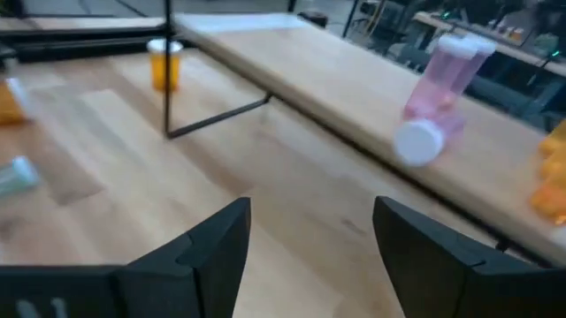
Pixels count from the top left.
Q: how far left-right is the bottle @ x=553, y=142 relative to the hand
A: About 22.2 centimetres to the right, I think.
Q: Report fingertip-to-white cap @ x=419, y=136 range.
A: 9.8 centimetres in a straight line.
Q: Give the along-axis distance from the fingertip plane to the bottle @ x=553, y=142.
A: About 14.2 centimetres, forward only.
